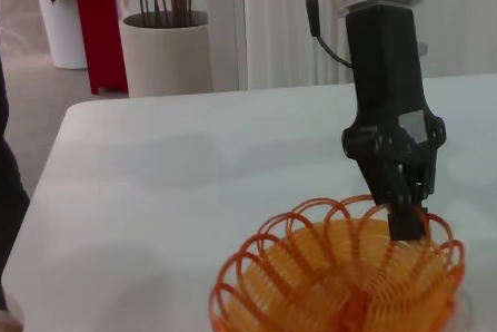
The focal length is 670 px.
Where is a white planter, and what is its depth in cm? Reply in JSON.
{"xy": [168, 60], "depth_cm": 242.8}
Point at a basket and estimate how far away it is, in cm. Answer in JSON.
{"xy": [328, 311], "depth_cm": 40.0}
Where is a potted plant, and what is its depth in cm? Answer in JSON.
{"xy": [165, 38], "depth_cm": 238.3}
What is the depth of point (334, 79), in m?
1.435
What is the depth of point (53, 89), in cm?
302.7
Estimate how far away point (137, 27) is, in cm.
236.6
